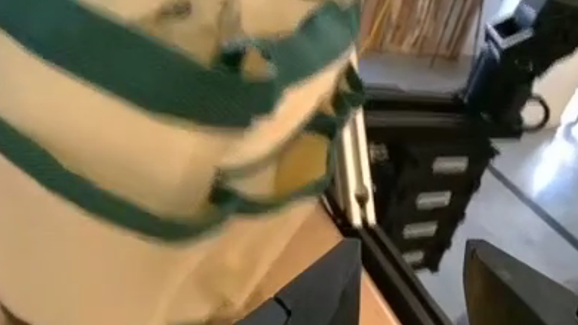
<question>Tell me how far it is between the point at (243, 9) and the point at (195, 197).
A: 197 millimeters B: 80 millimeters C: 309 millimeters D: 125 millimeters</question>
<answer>D</answer>
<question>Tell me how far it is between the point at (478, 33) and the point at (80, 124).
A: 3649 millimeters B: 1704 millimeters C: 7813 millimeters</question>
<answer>A</answer>
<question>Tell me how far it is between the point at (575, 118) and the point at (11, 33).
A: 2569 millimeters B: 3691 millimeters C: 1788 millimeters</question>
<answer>B</answer>
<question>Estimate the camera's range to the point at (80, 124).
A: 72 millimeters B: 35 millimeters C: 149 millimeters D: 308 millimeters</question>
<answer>C</answer>
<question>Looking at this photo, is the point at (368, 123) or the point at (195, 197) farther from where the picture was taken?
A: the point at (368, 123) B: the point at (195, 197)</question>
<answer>A</answer>
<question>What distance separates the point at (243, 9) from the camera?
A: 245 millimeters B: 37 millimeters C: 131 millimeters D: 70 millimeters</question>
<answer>A</answer>
